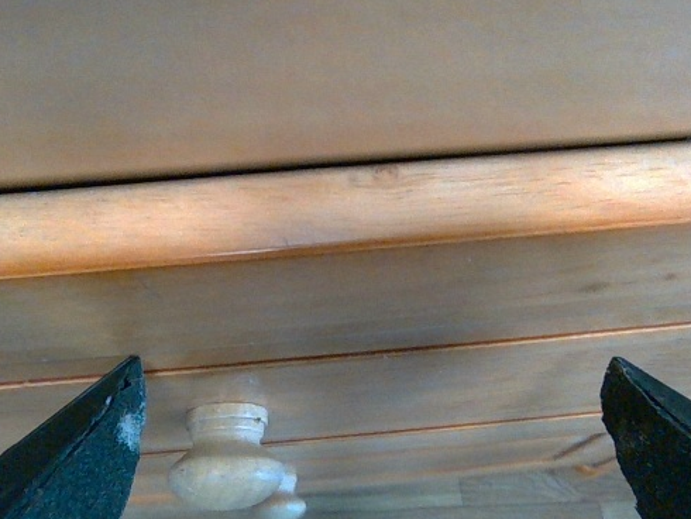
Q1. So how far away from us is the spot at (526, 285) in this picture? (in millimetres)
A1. Estimated at 87 mm.

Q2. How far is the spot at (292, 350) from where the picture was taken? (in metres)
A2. Roughly 0.101 m from the viewpoint.

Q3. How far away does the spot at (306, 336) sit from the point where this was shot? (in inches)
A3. Roughly 3.7 in.

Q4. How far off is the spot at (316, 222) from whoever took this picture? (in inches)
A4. Roughly 2.7 in from the viewpoint.

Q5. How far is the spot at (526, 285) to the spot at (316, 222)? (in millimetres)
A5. Roughly 37 mm.

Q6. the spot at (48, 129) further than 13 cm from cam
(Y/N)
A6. N

